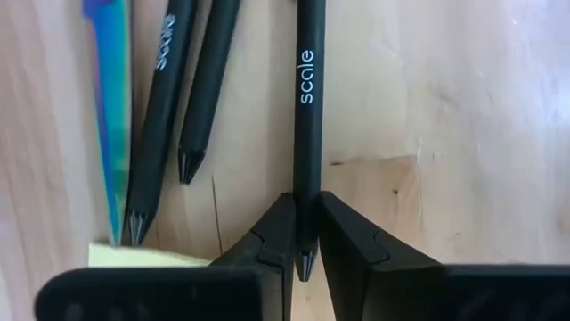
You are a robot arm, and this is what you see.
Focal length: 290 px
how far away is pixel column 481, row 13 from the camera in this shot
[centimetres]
I'd say 8.0 centimetres.
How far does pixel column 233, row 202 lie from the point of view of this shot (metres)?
Roughly 0.079 metres from the viewpoint.
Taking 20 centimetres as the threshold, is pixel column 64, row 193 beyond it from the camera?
No.
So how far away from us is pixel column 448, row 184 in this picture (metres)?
I'd say 0.085 metres.
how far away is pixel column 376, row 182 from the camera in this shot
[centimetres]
Roughly 8.2 centimetres from the viewpoint.
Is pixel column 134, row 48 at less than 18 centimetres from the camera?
Yes.
